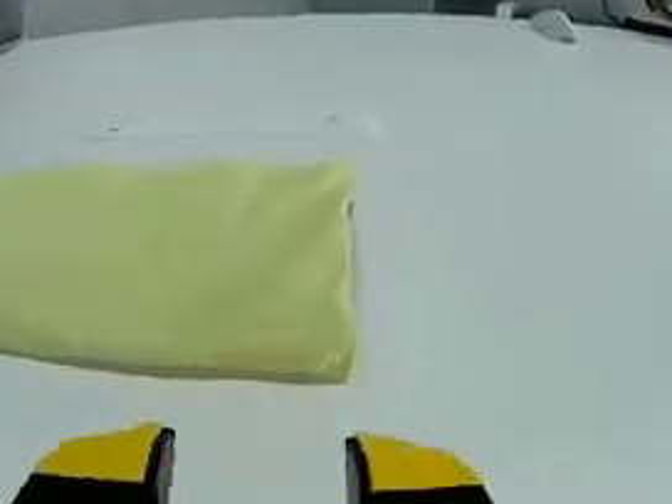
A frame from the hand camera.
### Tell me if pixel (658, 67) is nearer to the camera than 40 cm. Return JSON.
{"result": false}

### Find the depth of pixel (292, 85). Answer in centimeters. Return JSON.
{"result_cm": 60}

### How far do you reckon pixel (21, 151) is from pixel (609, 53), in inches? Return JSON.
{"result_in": 36}

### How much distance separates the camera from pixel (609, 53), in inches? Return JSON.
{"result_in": 31}

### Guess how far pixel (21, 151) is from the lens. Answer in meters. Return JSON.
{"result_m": 0.46}

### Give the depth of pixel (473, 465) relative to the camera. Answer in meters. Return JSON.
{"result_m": 0.21}

